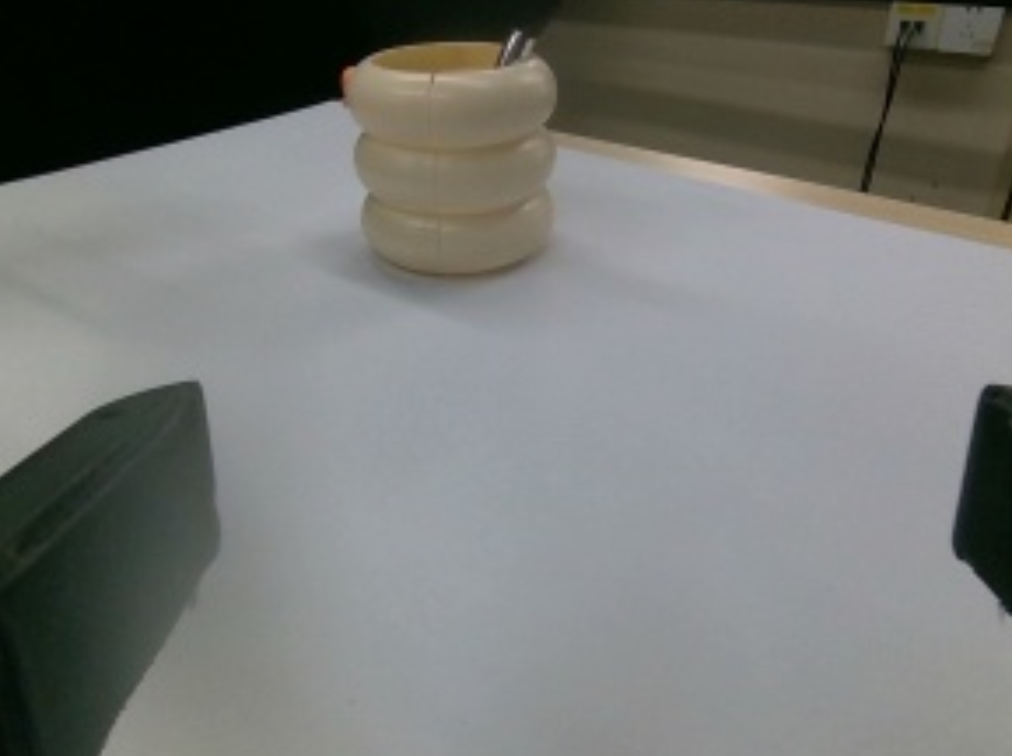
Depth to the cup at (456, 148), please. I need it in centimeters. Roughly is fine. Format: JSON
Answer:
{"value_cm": 35}
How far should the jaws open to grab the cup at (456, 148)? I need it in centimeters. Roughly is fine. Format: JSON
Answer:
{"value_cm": 10}
